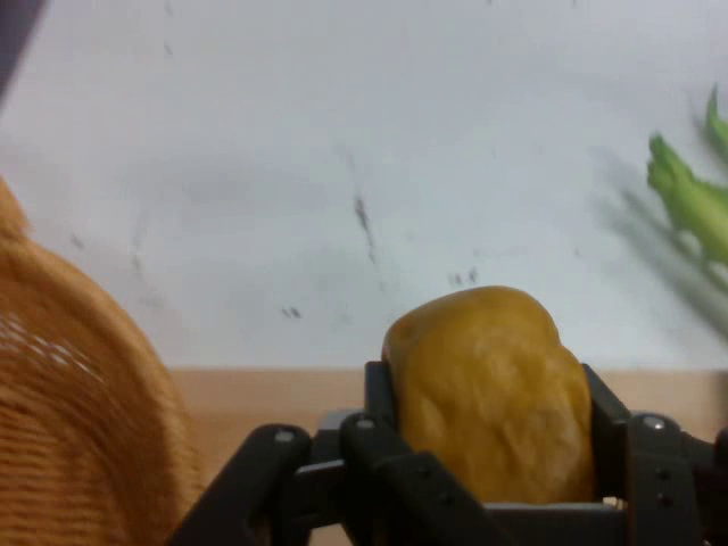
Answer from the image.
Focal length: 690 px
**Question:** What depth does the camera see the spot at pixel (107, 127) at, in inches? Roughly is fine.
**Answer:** 15

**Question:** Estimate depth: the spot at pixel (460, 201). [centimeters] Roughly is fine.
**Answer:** 36

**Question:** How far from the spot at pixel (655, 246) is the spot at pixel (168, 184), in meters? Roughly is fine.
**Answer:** 0.26

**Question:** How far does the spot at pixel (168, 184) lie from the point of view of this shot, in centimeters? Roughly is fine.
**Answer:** 37

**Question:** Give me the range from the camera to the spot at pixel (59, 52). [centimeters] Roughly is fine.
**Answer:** 42

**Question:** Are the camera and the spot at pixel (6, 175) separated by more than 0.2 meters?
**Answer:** yes

